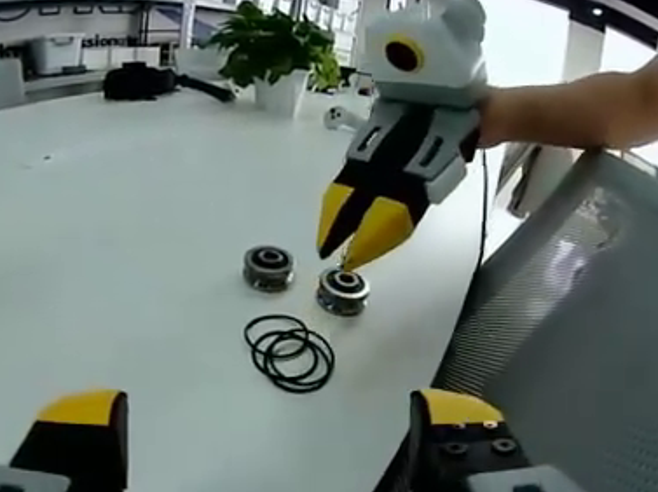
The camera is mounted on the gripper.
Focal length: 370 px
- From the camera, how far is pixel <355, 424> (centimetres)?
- ~20.4 cm
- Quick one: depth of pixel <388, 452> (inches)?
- ~7.5 in
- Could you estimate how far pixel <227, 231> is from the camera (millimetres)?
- ~363 mm
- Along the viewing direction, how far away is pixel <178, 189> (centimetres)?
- ~42.8 cm
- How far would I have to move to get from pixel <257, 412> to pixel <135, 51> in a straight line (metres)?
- ~2.868 m
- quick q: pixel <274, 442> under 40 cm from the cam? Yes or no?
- yes
